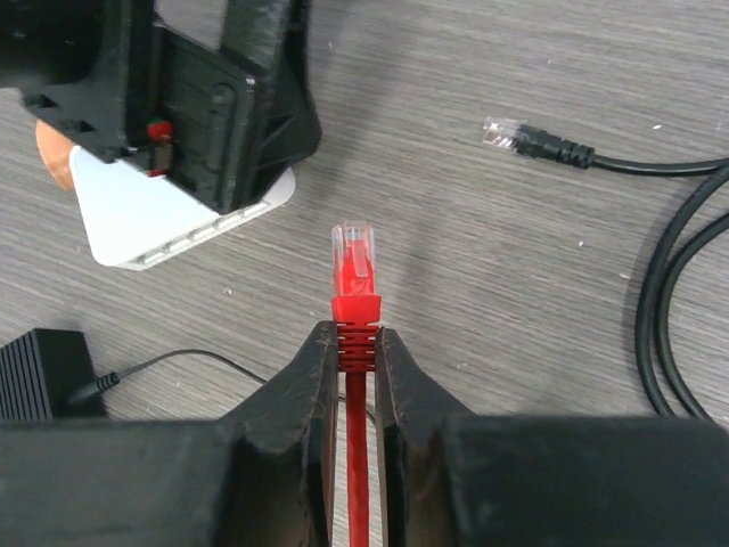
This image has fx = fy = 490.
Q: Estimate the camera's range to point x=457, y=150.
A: 22.4 centimeters
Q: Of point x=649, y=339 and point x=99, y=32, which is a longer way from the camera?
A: point x=649, y=339
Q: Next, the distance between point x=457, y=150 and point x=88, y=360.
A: 21.6 centimeters
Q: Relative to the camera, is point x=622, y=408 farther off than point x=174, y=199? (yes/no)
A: no
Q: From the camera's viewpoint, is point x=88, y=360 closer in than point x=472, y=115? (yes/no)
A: no
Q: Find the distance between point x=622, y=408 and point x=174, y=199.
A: 21.3 centimeters
